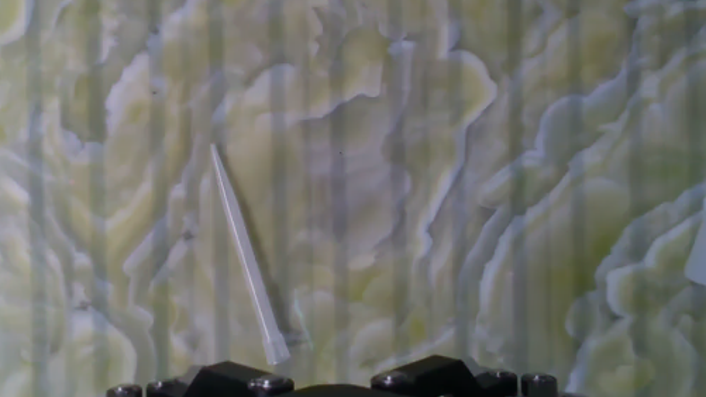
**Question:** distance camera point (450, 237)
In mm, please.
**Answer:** ~427 mm.

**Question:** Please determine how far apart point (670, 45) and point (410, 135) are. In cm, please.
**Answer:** ~18.3 cm.

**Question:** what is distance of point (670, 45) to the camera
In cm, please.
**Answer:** ~42.9 cm.

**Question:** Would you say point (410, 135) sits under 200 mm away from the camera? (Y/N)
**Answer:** N.

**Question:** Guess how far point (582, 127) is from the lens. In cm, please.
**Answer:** ~42.8 cm.

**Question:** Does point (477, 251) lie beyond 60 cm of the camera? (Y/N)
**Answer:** N.

